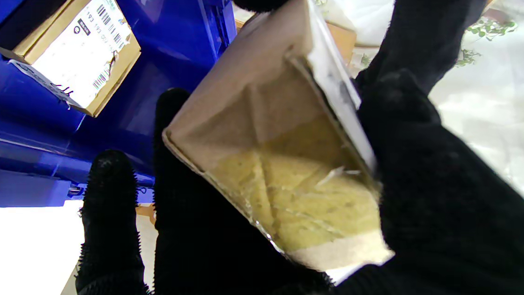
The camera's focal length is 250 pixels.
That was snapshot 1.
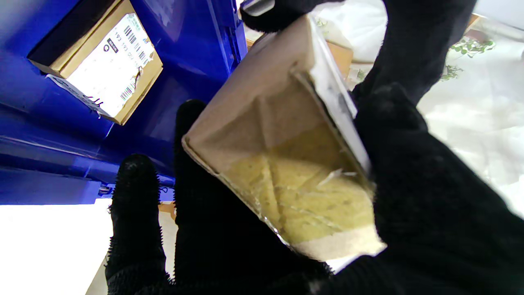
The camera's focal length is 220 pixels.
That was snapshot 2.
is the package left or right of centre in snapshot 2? left
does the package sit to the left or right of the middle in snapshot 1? left
